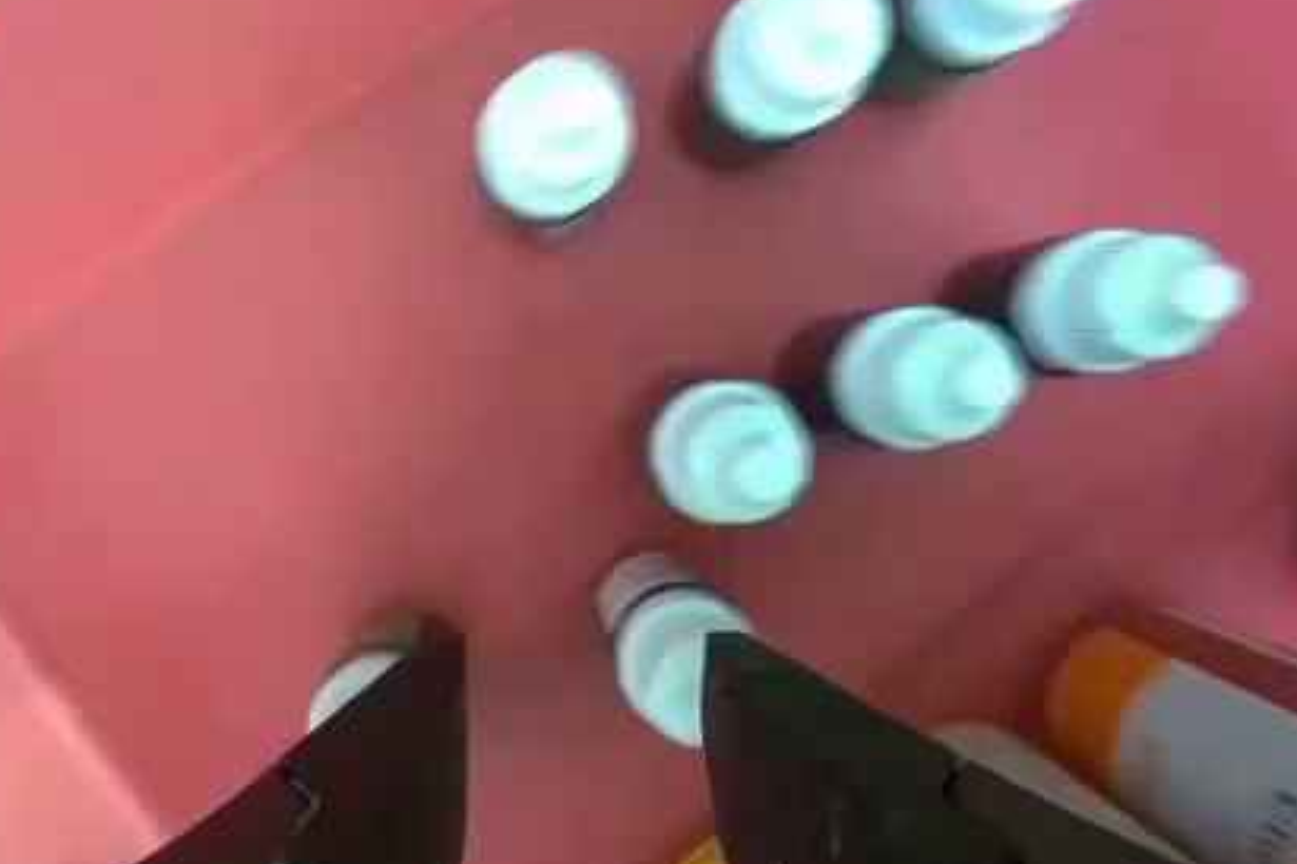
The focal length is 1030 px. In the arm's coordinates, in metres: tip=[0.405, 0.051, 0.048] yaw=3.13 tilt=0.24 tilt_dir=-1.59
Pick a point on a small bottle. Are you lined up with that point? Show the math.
Small bottle: at (662, 615)
Where the gripper would land: (572, 591)
Gap right in the picture ≈ 0.010 m
Gap up in the picture ≈ 0.003 m
Picture right, in the arm's axes = (cos(yaw), sin(yaw)) = (cos(3.13), sin(3.13)) = (-1.000, 0.012)
Picture up, in the arm's axes = (-sin(yaw), cos(yaw)) = (-0.012, -1.000)
Move = gap right × picture right + gap up × picture up = 0.010 × (-1.000, 0.012) + 0.003 × (-0.012, -1.000) = (-0.010, -0.003) m
New position = tip + move = (0.405, 0.051) + (-0.010, -0.003) = (0.395, 0.048) m
Distance to move = √((-0.010)² + (-0.003)²) = 0.010 m
Lined up (within 0.02 m)? 0.010 < 0.02, so yes
